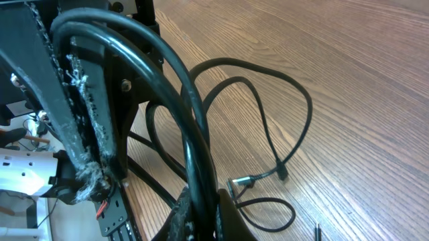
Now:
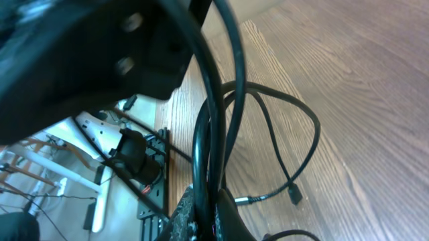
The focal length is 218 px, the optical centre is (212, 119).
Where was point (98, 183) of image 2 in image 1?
[35, 226]
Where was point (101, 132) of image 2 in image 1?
[31, 164]
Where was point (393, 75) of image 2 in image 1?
[288, 39]
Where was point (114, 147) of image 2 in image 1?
[53, 174]
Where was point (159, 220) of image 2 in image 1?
[128, 228]
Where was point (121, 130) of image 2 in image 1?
[55, 155]
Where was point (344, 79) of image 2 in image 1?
[255, 49]
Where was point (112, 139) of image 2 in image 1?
[47, 167]
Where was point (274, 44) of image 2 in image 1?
[187, 29]
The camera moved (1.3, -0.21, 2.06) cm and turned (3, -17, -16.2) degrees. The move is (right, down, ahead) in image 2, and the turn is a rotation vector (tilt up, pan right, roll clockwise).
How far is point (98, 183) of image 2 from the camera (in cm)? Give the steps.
Match in image 1: (35, 226)
Lens distortion: small
Corrected for the turn = (35, 226) rotated by (-3, 17, 16.2) degrees = (102, 182)
Shift in x = 102 - 98 = 4 px, too small to triangulate
Estimated depth ≈ 194.0 cm
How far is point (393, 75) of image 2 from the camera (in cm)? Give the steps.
Match in image 1: (288, 39)
Lens distortion: small
Corrected for the turn = (288, 39) rotated by (-3, 17, 16.2) degrees = (391, 77)
Shift in x = 391 - 393 = -2 px, too small to triangulate
Estimated depth ≈ 44.0 cm
